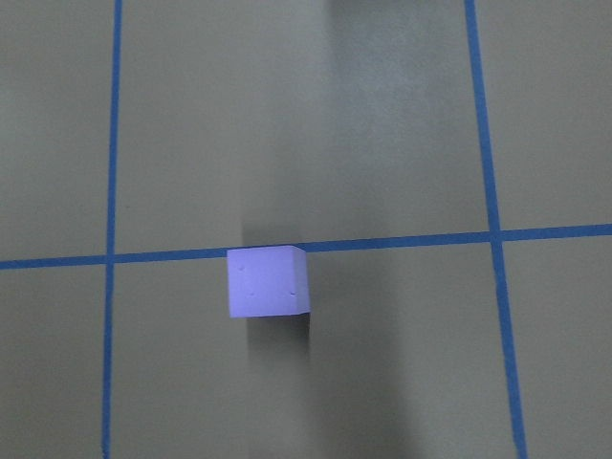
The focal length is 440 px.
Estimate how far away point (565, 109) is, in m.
0.418
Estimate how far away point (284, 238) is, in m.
0.454
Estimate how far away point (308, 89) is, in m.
0.472
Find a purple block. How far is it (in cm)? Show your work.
Location: (266, 276)
Edge pixels: (229, 283), (307, 279)
Size in pixels = √((307 - 229)² + (283 - 279)²) = 78 px
True size ≈ 7.5 cm
Depth = focal length · true size / size in pixels = 440 · 7.5 / 78 = 42.3 cm
